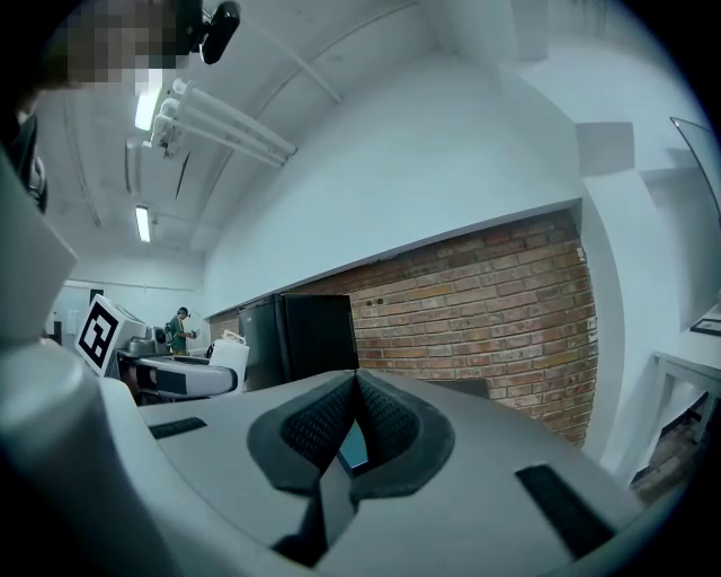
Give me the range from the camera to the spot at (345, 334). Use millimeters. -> Looks like 725 millimeters.
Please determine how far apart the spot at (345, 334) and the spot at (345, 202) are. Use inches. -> Best guess: 30.4 inches.
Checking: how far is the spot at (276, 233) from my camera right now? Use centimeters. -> Roughly 139.3 centimeters from the viewpoint.
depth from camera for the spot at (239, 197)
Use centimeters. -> 221.3 centimeters from the camera.
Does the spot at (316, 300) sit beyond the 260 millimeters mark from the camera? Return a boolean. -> True
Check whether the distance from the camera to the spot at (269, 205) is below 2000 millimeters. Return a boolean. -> True
